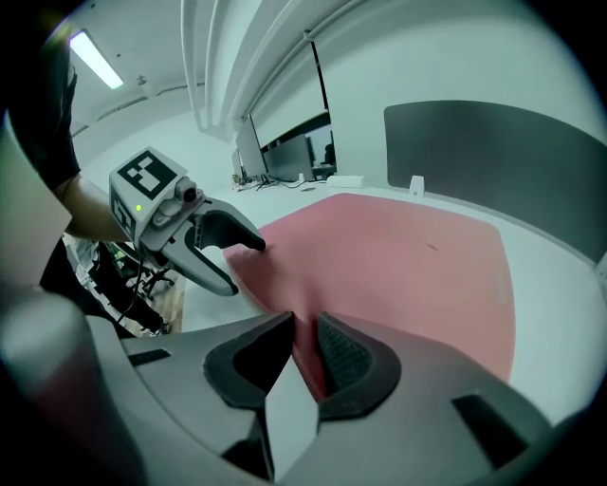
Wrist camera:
Q1. I'm trying to figure out how much farther back pixel [388, 149] is than pixel [370, 229]. Any idea?
A1. The front-to-back separation from pixel [370, 229] back to pixel [388, 149] is 12.9 cm.

Q2. What's the range from the camera to pixel [286, 126]?
A2. The distance from the camera to pixel [286, 126] comes out to 110.9 cm.

Q3. What's the camera depth reading for pixel [386, 119]?
A3. The distance from the camera to pixel [386, 119] is 29.9 cm.

Q4. What is the distance between the camera and pixel [356, 293]?
A4. In camera coordinates, pixel [356, 293] has a depth of 13.6 cm.

